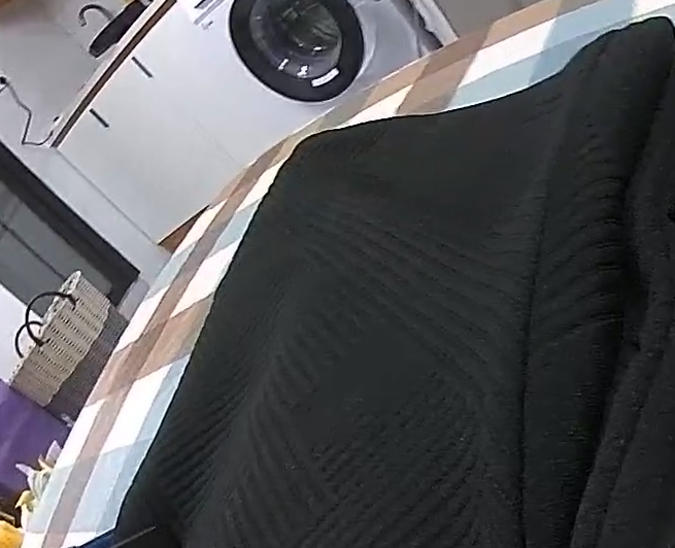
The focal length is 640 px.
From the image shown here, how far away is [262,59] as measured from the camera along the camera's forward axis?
1955 millimetres

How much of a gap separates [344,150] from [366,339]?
0.161 metres

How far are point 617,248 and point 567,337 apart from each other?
0.028m

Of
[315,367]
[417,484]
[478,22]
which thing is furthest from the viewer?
[478,22]

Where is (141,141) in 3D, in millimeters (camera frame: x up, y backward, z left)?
(590, -2584, 854)

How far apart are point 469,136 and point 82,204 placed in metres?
2.887

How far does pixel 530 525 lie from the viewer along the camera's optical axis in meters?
0.108

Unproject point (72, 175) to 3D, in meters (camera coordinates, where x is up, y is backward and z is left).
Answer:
(0.526, -2.820, 1.280)

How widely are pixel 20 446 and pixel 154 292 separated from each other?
1.165 meters

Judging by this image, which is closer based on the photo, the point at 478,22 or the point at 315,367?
the point at 315,367

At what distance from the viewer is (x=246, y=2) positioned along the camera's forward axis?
5.964 feet

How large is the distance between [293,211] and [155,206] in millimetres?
2669

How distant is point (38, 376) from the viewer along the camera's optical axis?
59.59 inches

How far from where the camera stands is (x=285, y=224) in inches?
13.16

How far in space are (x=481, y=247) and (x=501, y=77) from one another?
0.716ft

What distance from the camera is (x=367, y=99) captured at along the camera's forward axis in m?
0.557

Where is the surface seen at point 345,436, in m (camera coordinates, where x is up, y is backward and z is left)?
(-0.048, -0.187, -0.002)

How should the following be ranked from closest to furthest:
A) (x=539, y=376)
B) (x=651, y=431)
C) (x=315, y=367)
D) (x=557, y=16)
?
(x=651, y=431) → (x=539, y=376) → (x=315, y=367) → (x=557, y=16)

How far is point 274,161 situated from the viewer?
24.85 inches

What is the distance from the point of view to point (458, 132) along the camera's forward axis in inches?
10.92

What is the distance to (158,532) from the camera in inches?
9.49

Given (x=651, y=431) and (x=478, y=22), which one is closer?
(x=651, y=431)

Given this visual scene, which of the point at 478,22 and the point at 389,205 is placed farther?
the point at 478,22
